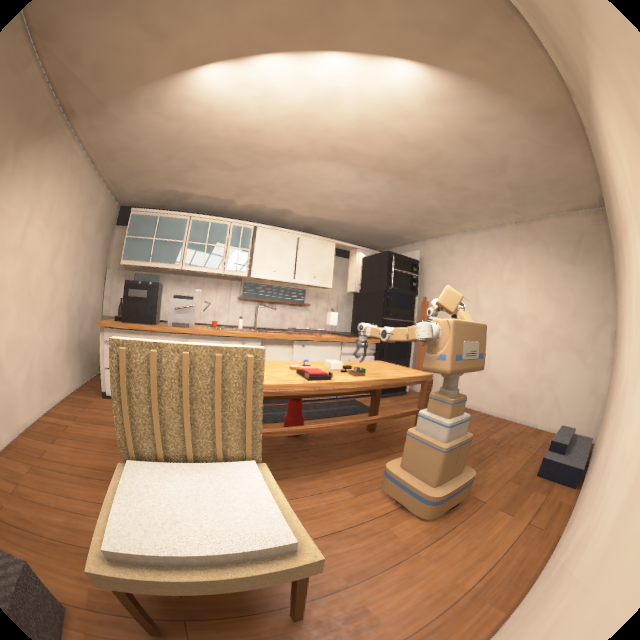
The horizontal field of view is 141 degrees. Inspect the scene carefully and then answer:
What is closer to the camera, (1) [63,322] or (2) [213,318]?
(1) [63,322]

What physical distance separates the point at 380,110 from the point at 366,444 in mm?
2808

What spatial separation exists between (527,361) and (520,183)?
6.963 ft

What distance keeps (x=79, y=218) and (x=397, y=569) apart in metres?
4.048

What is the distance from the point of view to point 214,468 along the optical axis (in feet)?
2.629

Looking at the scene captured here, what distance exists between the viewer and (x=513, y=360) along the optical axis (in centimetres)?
271.1

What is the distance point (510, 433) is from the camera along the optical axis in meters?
2.224

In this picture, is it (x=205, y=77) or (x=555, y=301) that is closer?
(x=205, y=77)

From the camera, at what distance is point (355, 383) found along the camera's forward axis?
1.623m

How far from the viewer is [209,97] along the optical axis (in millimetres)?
1301

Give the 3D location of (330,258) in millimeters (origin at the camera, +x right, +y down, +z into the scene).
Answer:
(165, -966, 3998)

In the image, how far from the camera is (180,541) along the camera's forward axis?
0.415 meters

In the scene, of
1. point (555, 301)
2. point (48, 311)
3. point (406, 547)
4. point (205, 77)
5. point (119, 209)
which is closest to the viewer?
point (406, 547)

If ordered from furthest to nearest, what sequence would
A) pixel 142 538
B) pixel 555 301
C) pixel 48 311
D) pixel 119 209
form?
pixel 119 209 → pixel 555 301 → pixel 48 311 → pixel 142 538

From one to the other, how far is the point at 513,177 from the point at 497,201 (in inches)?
22.95

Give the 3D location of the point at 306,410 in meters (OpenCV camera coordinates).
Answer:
(-0.163, 1.093, 3.003)

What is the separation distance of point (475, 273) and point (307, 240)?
8.520 ft

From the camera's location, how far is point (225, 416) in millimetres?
901

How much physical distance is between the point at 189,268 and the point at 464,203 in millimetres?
3609

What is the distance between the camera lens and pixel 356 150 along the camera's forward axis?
6.634 ft

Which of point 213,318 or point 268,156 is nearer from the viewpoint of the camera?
point 268,156

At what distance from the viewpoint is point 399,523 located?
1.117 m

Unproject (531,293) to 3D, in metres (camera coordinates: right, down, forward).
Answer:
(2.694, -0.338, 2.527)
